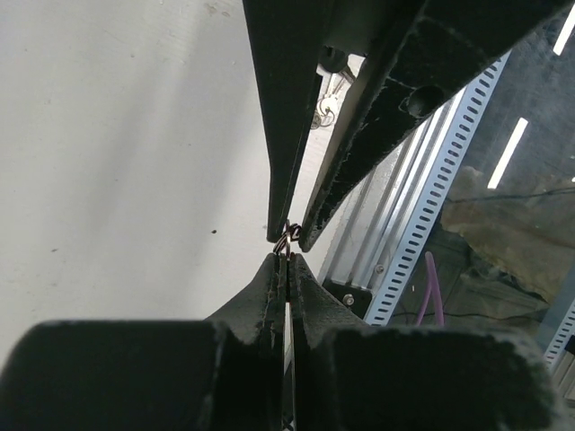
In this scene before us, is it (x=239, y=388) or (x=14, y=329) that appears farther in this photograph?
(x=14, y=329)

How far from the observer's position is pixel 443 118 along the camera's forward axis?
16.26 inches

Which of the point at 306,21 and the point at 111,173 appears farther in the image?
the point at 111,173

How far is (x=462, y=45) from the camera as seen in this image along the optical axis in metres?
0.07

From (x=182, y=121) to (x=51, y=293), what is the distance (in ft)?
0.69

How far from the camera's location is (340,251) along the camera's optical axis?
16.62 inches

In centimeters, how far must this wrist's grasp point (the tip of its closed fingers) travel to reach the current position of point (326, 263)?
27.8

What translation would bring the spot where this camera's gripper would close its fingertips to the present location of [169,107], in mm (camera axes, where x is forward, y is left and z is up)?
(177, 110, 122)

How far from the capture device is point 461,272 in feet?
1.61

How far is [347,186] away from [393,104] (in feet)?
0.10

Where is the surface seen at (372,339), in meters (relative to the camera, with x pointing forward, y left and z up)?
(0.032, -0.008, -0.011)

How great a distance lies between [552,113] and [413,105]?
0.50m

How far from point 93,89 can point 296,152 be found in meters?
0.28

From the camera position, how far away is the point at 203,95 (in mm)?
332

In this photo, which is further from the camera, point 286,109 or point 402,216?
point 402,216

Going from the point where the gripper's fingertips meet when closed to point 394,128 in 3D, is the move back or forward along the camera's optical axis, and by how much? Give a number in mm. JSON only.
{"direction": "back", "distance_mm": 59}

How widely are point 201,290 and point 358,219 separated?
0.20m

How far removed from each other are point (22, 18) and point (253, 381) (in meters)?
0.36

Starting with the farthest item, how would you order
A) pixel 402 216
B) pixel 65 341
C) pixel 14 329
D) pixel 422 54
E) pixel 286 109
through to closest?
pixel 402 216 → pixel 14 329 → pixel 286 109 → pixel 422 54 → pixel 65 341

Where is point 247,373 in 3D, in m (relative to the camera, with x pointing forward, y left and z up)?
(0.048, 0.005, -0.021)

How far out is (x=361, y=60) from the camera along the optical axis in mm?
362

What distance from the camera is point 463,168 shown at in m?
0.44

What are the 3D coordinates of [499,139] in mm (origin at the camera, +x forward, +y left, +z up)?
(444, -269, 101)

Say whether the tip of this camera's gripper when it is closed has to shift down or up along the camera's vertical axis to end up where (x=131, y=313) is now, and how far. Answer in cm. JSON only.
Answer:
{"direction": "down", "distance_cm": 8.2}

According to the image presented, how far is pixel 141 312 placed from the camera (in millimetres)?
372

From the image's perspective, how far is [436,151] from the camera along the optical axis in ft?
1.39

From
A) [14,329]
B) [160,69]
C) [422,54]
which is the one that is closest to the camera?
[422,54]
